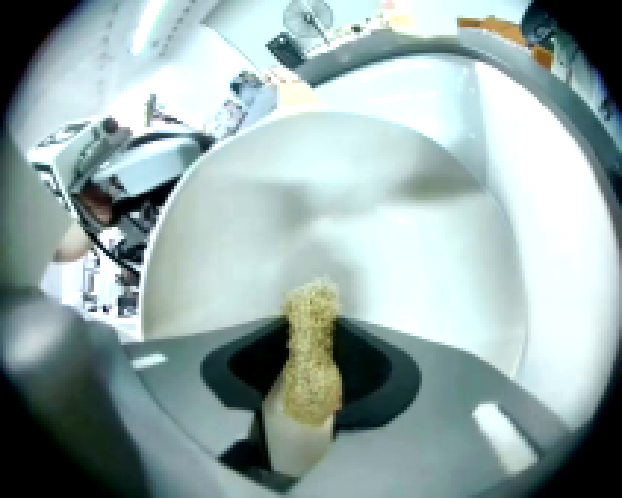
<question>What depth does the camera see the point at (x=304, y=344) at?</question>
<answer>8.9 centimetres</answer>
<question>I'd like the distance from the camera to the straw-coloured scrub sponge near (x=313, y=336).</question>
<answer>9.0 centimetres</answer>
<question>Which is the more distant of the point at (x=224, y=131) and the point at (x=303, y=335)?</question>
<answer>the point at (x=224, y=131)</answer>
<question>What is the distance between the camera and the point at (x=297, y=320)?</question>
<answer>9.3 centimetres</answer>
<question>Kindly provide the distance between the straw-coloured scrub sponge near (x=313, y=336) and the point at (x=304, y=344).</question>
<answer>0.9 centimetres</answer>
